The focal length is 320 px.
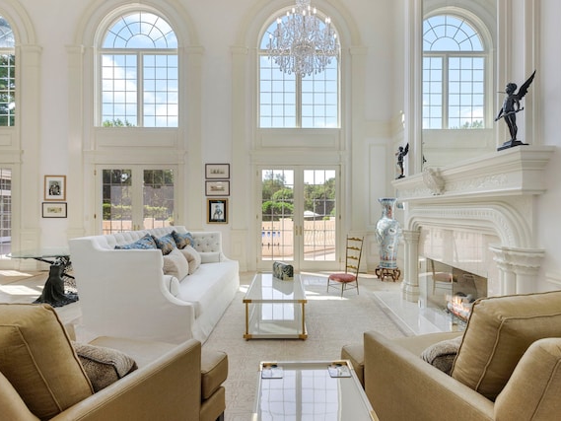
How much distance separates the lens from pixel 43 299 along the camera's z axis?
14.4 feet

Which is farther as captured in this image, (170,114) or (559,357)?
(170,114)

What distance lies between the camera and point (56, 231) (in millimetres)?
6623

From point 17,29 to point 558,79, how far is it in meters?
8.85

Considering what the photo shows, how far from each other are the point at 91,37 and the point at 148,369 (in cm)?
751

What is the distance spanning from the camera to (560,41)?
6.69 ft

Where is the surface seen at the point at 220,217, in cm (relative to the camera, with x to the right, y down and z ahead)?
(-122, 14, 658)

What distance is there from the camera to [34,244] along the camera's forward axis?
6538mm

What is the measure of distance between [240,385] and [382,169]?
5.20m

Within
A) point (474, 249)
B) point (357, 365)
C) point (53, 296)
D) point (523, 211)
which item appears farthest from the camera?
point (53, 296)

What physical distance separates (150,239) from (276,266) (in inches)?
61.1

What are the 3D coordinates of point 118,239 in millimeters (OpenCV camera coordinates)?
(-1772, 314, 3561)

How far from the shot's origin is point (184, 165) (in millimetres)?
6611

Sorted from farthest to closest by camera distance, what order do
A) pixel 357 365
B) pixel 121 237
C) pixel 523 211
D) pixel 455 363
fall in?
pixel 121 237
pixel 523 211
pixel 357 365
pixel 455 363

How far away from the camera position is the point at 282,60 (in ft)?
14.7

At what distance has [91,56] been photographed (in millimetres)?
6614

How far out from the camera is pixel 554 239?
2097 millimetres

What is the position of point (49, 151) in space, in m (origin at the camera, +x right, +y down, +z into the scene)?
(-4.65, -1.20, 6.59)

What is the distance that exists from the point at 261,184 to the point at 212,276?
118 inches

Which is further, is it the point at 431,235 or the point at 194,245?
the point at 194,245

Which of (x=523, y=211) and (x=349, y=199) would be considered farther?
(x=349, y=199)

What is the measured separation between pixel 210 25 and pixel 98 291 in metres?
5.77

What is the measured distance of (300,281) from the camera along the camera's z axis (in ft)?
13.0
